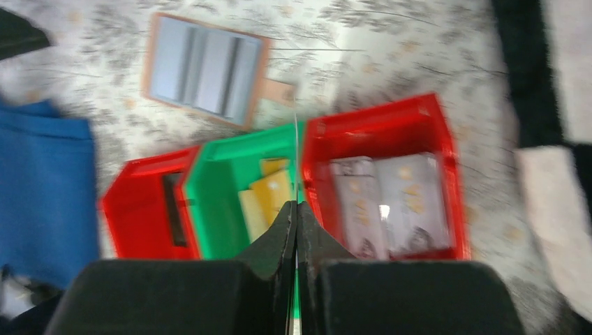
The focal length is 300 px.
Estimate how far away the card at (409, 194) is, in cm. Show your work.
Physical size ~ 9.4 cm
Endpoints: (403, 156), (420, 252)
Size in pixels = sqrt((420 - 403)**2 + (252 - 156)**2) = 97 px
Depth = focal length * physical size / size in pixels = 300 * 9.4 / 97 = 29.1 cm
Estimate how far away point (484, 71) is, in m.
0.271
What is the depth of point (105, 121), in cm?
41.8
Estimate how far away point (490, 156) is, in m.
0.280
